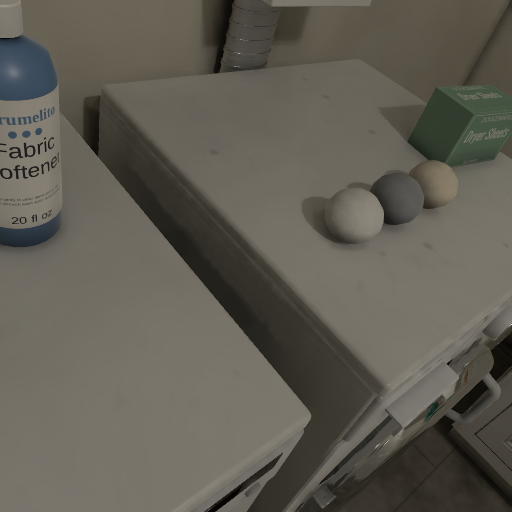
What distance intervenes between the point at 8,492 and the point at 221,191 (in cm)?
38.2

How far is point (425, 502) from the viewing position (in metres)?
1.276

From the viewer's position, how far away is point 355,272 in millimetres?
547

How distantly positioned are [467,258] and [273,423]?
0.369m

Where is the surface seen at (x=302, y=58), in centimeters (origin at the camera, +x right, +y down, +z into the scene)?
(9.9, -42.0, 103.1)

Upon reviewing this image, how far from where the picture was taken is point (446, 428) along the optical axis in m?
1.457

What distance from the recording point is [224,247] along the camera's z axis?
58.3 cm

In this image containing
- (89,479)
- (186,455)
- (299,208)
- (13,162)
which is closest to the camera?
(89,479)

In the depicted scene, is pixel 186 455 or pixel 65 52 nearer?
pixel 186 455

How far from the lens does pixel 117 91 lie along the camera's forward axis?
27.53 inches

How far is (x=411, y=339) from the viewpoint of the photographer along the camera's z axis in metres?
0.495

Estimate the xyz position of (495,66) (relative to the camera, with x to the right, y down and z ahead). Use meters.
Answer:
(0.752, -0.595, 1.521)

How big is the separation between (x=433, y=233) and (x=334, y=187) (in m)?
0.144

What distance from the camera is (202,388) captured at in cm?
39.8

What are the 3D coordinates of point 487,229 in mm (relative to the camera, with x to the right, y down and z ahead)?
(326, -37, 682)

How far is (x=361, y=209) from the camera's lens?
538mm

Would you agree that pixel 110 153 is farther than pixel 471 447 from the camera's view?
No

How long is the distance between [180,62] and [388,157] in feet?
1.289

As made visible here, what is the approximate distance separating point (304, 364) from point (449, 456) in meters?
1.096

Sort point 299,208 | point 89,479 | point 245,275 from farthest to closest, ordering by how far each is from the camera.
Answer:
point 299,208 > point 245,275 > point 89,479

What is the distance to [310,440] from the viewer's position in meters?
0.569

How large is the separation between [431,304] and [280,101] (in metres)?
0.438
